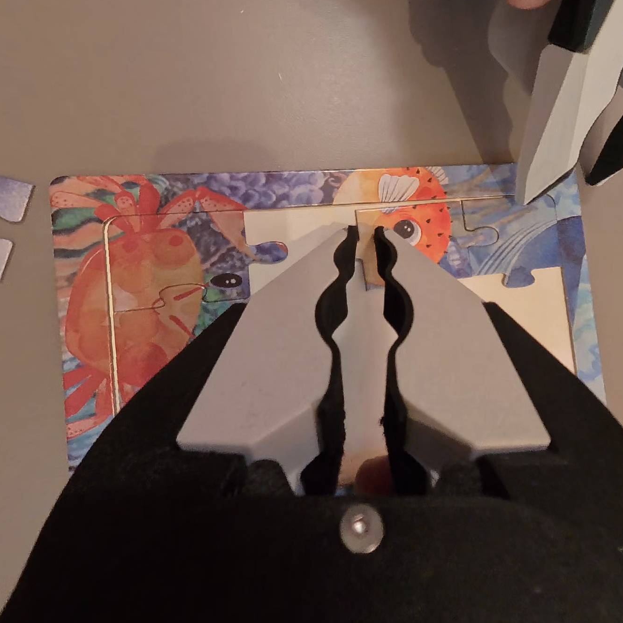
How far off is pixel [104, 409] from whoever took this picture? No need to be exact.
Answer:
15 cm.
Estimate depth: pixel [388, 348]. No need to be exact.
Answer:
16 cm.
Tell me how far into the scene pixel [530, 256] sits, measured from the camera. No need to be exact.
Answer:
16 cm.
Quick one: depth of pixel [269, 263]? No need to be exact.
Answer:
15 cm.
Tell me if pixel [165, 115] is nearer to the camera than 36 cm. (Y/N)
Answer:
Y.
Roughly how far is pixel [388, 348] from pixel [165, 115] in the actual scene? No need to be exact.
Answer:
13 cm.
